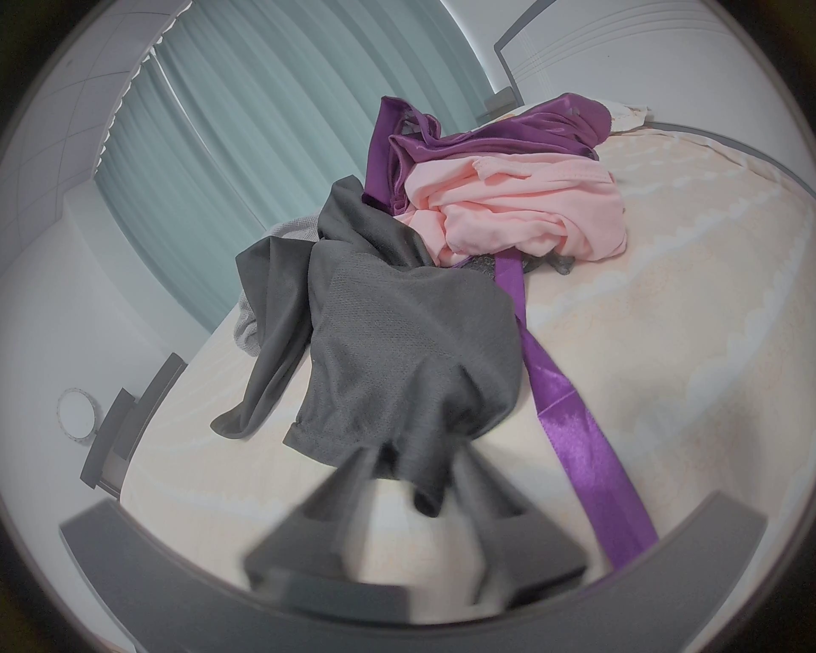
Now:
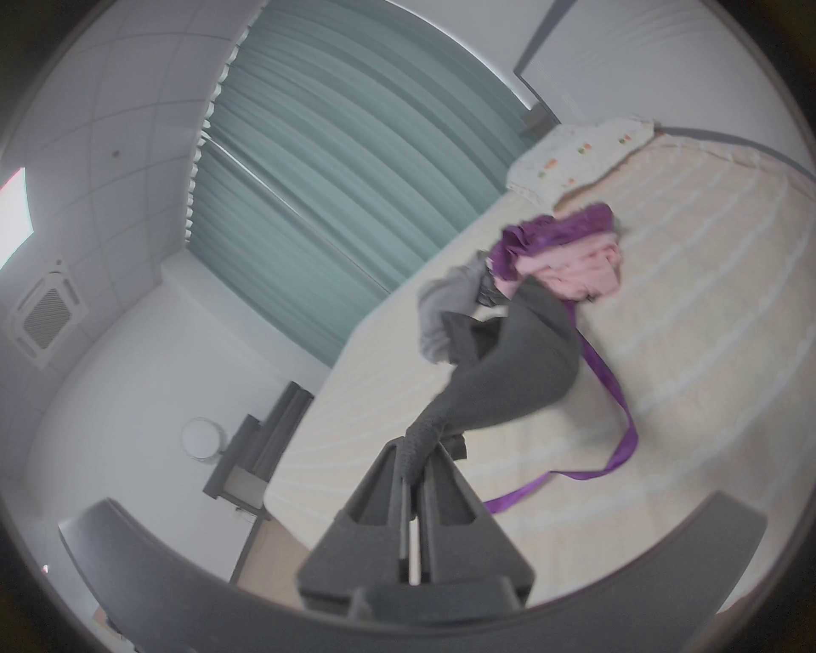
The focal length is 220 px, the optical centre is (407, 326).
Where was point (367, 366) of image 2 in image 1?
[219, 347]
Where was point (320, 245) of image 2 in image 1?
[223, 193]
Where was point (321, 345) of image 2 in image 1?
[209, 311]
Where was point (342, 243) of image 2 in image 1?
[247, 195]
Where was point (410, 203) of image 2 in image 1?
[333, 162]
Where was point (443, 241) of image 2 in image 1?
hidden
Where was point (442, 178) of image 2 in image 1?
hidden
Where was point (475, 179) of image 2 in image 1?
hidden
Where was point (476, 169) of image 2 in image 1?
hidden
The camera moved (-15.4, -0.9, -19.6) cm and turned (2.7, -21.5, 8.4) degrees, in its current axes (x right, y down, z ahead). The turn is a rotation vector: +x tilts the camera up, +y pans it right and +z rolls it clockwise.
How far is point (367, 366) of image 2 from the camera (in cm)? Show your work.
Match in image 1: (219, 347)
Lens distortion: too large to triangulate
Estimated depth: about 92.1 cm
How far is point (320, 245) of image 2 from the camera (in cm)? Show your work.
Match in image 1: (223, 193)
Lens distortion: too large to triangulate
Estimated depth: about 178.9 cm
